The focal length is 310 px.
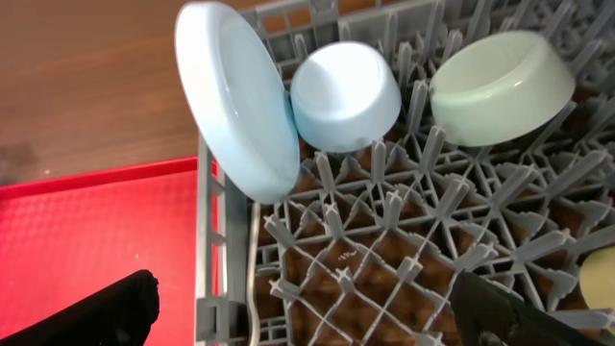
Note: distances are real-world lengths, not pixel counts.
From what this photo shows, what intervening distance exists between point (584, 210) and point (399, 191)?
0.554ft

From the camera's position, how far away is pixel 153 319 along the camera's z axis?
95 millimetres

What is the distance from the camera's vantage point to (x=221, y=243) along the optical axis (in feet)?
0.94

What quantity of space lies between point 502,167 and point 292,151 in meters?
0.21

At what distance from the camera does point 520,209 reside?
0.31 metres

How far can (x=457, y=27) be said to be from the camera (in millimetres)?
400

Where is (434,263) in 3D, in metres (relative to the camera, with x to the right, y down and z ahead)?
(0.127, 0.089, 0.302)

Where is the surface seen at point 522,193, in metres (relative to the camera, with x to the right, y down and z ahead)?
(0.221, 0.022, 0.314)

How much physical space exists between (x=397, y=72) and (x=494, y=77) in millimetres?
115

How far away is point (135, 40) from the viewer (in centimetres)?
57.0

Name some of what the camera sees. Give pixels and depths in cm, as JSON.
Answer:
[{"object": "grey pegged dishwasher rack", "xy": [384, 241], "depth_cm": 32.4}]

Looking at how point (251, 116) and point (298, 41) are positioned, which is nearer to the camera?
point (251, 116)

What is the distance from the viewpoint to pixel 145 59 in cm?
54.6

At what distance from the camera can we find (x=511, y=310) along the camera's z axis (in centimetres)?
6.9

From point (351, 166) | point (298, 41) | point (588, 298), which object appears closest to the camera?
point (588, 298)

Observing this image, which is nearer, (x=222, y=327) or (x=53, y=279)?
(x=222, y=327)

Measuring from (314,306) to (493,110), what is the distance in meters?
0.24

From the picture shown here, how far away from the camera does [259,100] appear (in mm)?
301
